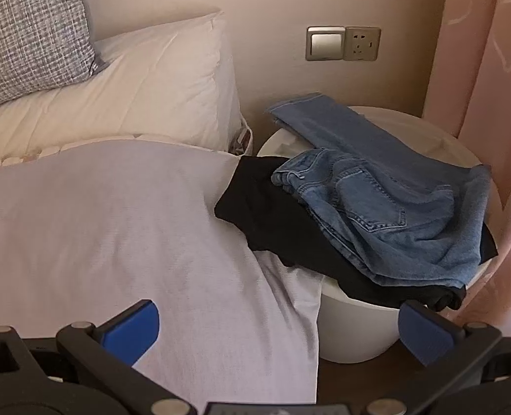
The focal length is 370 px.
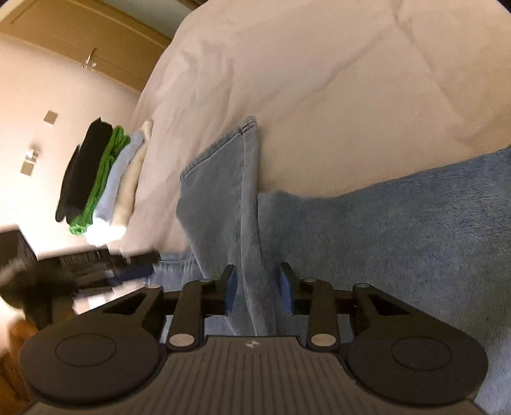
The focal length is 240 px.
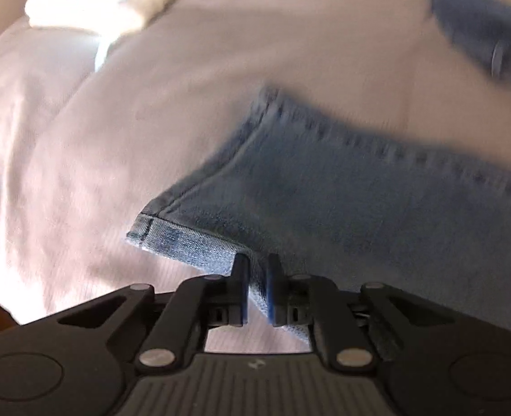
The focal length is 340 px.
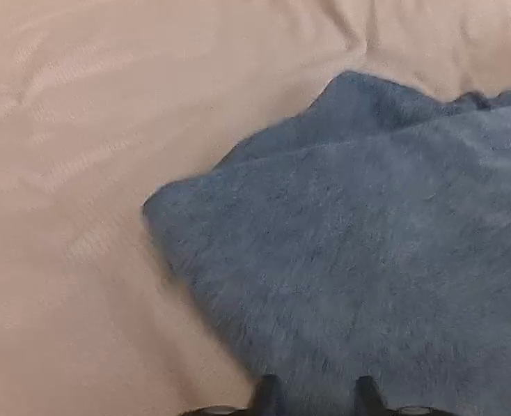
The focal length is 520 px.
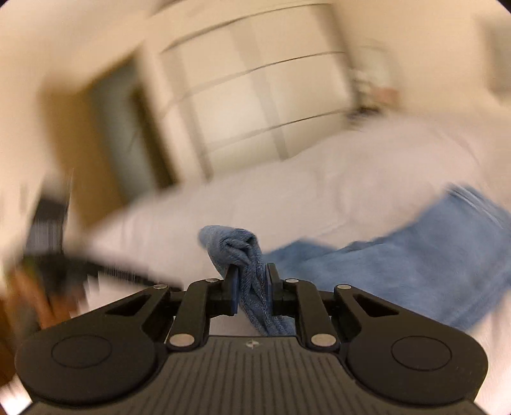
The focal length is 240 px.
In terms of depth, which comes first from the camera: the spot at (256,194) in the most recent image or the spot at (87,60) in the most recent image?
The spot at (256,194) in the most recent image is the nearer one.

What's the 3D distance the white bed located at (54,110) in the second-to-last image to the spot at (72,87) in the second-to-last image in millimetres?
That's roughly 34 mm.

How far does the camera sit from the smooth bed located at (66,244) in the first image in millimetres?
Around 484 mm.

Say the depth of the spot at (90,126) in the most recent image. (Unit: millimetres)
The spot at (90,126) in the most recent image sits about 2019 mm away.

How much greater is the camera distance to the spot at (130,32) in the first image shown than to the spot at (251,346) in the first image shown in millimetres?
I'd say 146 mm.

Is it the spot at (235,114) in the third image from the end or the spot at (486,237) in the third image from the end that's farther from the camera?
Probably the spot at (235,114) in the third image from the end.

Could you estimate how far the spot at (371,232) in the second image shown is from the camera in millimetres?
About 126 mm.

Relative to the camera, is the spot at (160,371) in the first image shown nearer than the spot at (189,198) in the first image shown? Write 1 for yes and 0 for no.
1

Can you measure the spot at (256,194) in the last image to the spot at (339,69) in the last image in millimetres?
Approximately 2088 mm.

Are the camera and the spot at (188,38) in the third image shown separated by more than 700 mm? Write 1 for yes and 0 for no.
0

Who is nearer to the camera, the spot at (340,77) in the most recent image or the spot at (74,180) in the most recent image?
It looks like the spot at (74,180) in the most recent image is nearer.

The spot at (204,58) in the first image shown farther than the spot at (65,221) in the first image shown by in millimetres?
By about 105 mm.

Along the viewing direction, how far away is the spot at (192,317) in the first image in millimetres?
It's about 450 mm away.

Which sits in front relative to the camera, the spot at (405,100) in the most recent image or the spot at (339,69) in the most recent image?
Looks like the spot at (405,100) in the most recent image.

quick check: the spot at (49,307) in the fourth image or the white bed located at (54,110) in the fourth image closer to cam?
Should be the spot at (49,307) in the fourth image.

